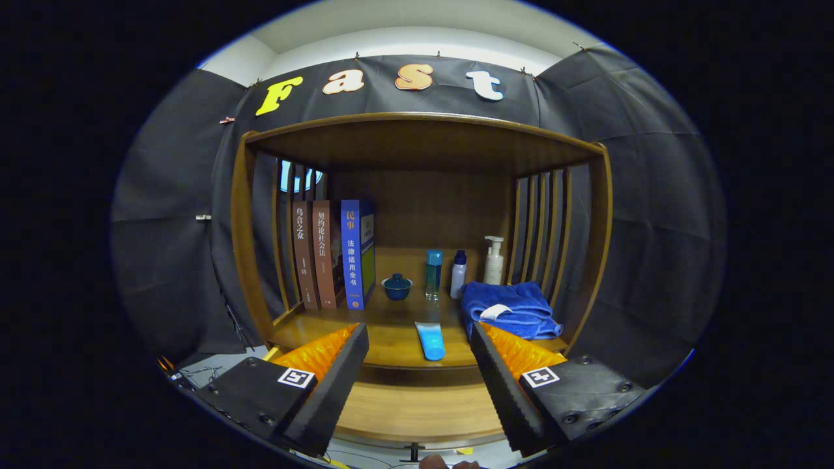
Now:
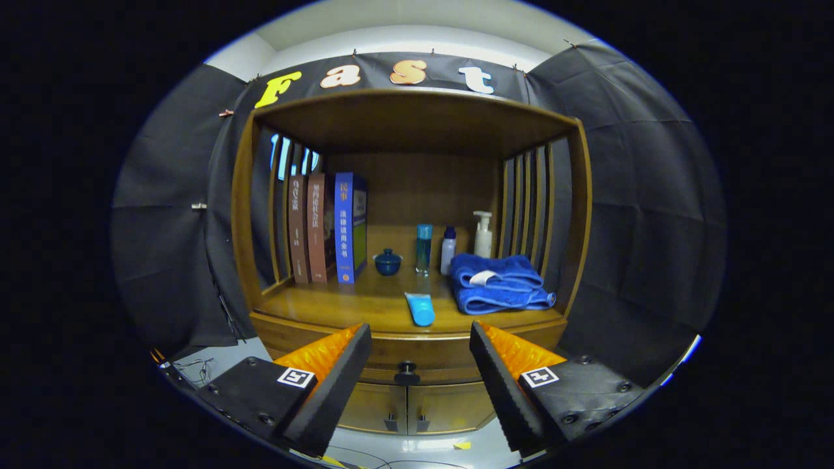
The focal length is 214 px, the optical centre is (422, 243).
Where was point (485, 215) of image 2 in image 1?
[496, 240]
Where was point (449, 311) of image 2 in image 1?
[458, 343]
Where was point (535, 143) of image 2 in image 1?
[553, 166]
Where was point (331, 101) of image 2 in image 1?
[330, 126]
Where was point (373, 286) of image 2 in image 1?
[383, 313]
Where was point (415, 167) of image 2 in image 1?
[424, 186]
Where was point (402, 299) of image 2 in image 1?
[412, 329]
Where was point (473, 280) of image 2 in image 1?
[484, 315]
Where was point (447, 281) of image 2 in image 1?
[456, 306]
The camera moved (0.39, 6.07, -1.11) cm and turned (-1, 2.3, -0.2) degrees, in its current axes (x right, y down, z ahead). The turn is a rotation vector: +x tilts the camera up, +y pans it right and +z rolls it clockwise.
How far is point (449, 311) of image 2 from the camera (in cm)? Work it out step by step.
Match in image 1: (458, 343)
Lens distortion: too large to triangulate
Estimated depth: about 34.2 cm
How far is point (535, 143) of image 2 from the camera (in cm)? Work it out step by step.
Match in image 1: (553, 166)
Lens distortion: too large to triangulate
Estimated depth: about 37.2 cm
